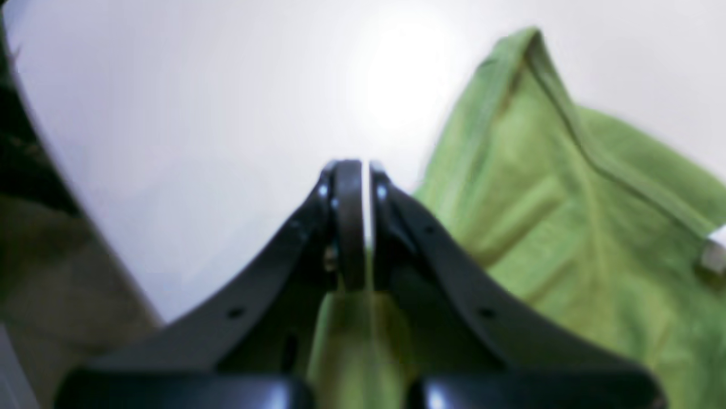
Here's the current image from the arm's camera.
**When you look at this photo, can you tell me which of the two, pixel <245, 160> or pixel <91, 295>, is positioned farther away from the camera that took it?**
Pixel <91, 295>.

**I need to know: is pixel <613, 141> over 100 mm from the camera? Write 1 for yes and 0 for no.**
1

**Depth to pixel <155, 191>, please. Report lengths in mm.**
183 mm.

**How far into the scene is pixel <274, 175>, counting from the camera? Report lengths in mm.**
175 mm.

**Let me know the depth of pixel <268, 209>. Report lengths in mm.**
170 mm.

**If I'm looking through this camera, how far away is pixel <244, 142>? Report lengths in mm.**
182 mm.

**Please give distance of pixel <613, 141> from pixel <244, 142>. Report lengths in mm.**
201 mm.

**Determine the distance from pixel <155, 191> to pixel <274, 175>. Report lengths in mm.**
74 mm.

